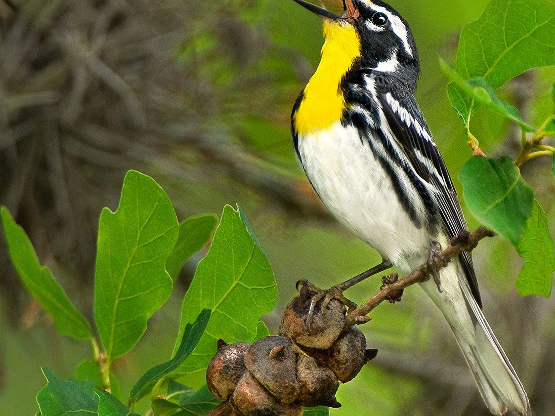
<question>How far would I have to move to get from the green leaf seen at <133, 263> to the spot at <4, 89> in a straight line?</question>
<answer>approx. 14.2 cm</answer>
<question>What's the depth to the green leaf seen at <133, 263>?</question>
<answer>approx. 28.6 cm</answer>
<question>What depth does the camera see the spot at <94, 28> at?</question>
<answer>approx. 42.4 cm</answer>
